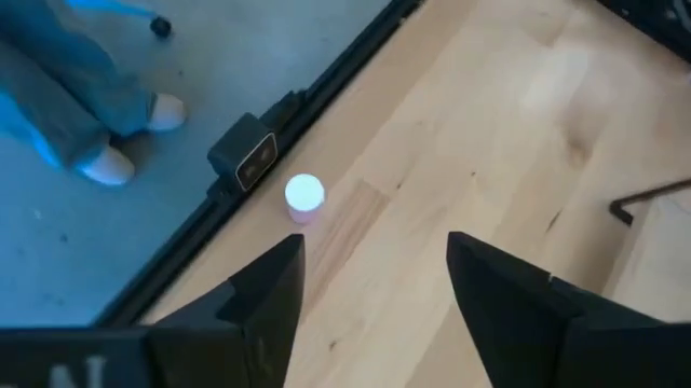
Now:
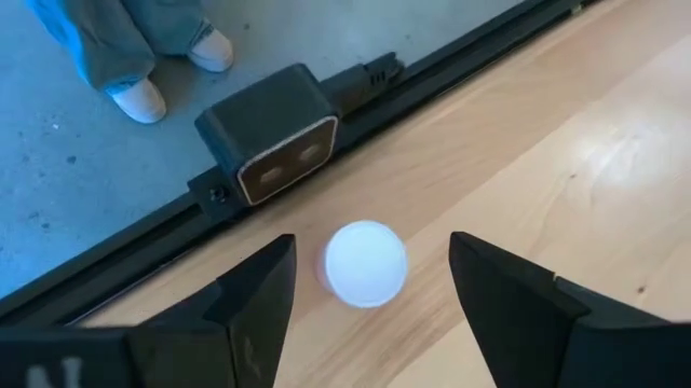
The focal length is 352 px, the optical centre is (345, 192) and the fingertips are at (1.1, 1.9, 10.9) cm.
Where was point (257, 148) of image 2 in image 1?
[240, 158]
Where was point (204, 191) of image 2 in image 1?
[217, 193]
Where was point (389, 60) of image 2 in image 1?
[291, 96]
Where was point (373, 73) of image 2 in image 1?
[286, 104]
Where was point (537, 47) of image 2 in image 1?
[381, 53]
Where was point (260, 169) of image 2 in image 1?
[245, 169]
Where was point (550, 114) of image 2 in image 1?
[397, 92]
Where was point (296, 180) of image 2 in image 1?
[264, 171]
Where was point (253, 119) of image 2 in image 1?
[234, 146]
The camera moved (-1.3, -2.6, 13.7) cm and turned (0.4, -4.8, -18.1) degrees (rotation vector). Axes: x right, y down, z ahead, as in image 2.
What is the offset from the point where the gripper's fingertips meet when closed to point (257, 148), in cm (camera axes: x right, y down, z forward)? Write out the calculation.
Match in image 1: (240, 158)
Lens distortion: small
With the camera's turn undone = (240, 158) rotated by (-0.4, 4.8, 18.1) degrees = (286, 135)
Shift in x = 286 - 257 = 29 px
Pixels from centre = 286 - 345 = -59 px
Depth = (focal length * move right - pixels from centre * move ahead) / shift = (352 * (-1.3) - (-59) * 13.7) / 29 = (-457.6 - (-808.3)) / 29 = 350.7 / 29 = 12.1 cm
Right of the camera = (x - centre x) * depth / focal length = (257 - 345) * 12.1 / 352 = -3.0 cm
Down from the camera = (y - centre y) * depth / focal length = (148 - 192) * 12.1 / 352 = -1.5 cm
From the fingertips = (right, down, depth) - fingertips = (-3.0, -1.5, 12.1) - (1.1, 1.9, 10.9) = (-4.1, -3.4, 1.2) cm
Between the fingers? no
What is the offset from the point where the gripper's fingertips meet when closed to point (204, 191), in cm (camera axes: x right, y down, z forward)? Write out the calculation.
Match in image 1: (217, 193)
Lens distortion: small
With the camera's turn undone = (217, 193) rotated by (-0.4, 4.8, 18.1) degrees = (254, 161)
Shift in x = 254 - 204 = 50 px
Pixels from centre = 254 - 345 = -91 px
Depth = (focal length * move right - pixels from centre * move ahead) / shift = (352 * (-1.3) - (-91) * 13.7) / 50 = (-457.6 - (-1246.7)) / 50 = 789.1 / 50 = 15.8 cm
Right of the camera = (x - centre x) * depth / focal length = (204 - 345) * 15.8 / 352 = -6.3 cm
Down from the camera = (y - centre y) * depth / focal length = (191 - 192) * 15.8 / 352 = 0.0 cm
From the fingertips = (right, down, depth) - fingertips = (-6.3, 0.0, 15.8) - (1.1, 1.9, 10.9) = (-7.4, -1.9, 4.9) cm
Between the fingers? no
